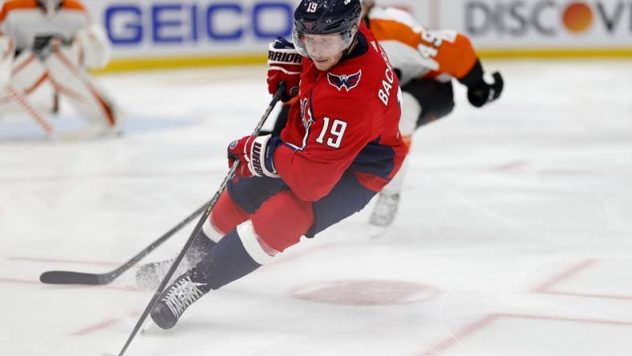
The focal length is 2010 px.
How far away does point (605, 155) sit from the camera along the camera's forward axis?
10.2 metres

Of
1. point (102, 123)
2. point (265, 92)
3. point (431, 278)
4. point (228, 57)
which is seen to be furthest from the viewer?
point (228, 57)

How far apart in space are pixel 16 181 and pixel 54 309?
4.16 meters

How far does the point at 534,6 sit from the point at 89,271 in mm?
15455

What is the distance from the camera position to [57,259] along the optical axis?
6.24 metres

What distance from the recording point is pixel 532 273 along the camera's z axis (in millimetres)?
5777

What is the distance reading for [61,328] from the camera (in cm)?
475

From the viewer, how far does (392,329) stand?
4719 millimetres

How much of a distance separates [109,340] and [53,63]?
7.81m

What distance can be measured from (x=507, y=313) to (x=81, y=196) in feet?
12.5

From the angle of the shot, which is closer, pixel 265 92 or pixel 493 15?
pixel 265 92

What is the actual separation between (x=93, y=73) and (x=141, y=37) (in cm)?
61

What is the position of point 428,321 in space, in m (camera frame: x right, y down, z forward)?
(0.27, 0.34, 4.82)

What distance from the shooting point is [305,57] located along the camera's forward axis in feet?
17.1

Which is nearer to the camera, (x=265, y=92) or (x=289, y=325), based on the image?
(x=289, y=325)

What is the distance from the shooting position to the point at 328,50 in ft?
15.3

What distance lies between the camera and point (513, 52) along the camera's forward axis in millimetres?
21344

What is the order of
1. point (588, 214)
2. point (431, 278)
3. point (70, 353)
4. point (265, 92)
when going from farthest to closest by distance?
point (265, 92), point (588, 214), point (431, 278), point (70, 353)

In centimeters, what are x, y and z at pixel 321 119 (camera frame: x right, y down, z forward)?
(1, -13, 457)

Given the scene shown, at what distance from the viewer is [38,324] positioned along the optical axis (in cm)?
482

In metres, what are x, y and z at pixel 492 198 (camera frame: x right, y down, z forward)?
(0.71, 0.08, 8.13)

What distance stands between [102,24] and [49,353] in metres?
15.0

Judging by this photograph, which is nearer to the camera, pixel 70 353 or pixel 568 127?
pixel 70 353
